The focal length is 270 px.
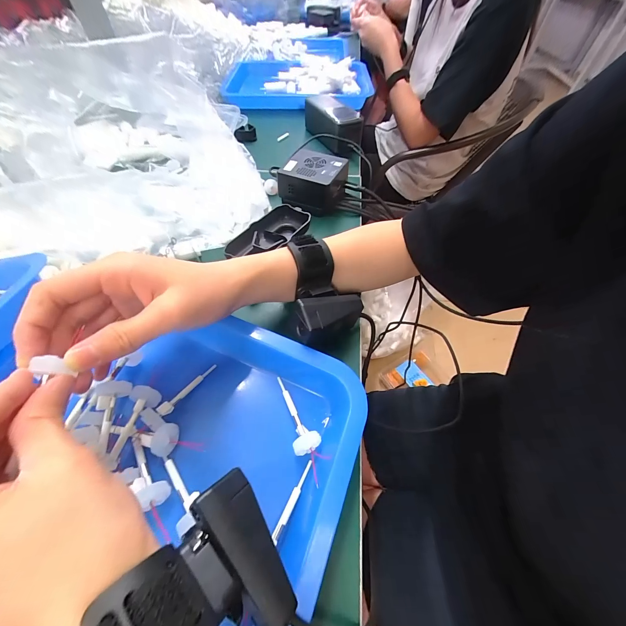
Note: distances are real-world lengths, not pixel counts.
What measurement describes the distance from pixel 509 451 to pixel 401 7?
224.9 centimetres

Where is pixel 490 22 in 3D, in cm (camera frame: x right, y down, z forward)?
(35.5, -57.9, 54.1)

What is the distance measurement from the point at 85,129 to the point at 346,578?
70.8 cm

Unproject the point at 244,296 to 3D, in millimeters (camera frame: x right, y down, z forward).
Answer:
(-53, -13, 210)

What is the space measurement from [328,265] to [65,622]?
8.97 inches

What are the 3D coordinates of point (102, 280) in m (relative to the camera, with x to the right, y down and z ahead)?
(-0.123, -0.019, 0.159)

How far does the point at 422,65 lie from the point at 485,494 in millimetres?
1051

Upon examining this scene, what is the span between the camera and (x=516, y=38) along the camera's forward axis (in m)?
0.590

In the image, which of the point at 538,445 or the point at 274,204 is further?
the point at 274,204

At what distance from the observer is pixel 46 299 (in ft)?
0.487

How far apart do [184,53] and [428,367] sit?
114.1cm

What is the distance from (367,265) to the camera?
0.876ft

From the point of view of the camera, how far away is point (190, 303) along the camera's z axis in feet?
0.556

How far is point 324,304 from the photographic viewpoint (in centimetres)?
23.2

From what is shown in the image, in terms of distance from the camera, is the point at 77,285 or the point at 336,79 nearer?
the point at 77,285

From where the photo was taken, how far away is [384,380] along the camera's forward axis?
3.199ft

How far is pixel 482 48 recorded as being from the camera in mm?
569

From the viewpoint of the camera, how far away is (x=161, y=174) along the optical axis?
0.446 meters

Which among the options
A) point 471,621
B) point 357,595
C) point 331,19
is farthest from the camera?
point 331,19

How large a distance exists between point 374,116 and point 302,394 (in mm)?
2463

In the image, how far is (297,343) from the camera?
22.5 cm

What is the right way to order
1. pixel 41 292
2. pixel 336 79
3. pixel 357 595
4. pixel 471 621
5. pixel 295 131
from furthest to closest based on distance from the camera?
pixel 336 79
pixel 295 131
pixel 471 621
pixel 357 595
pixel 41 292

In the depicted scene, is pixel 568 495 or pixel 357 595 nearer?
pixel 357 595
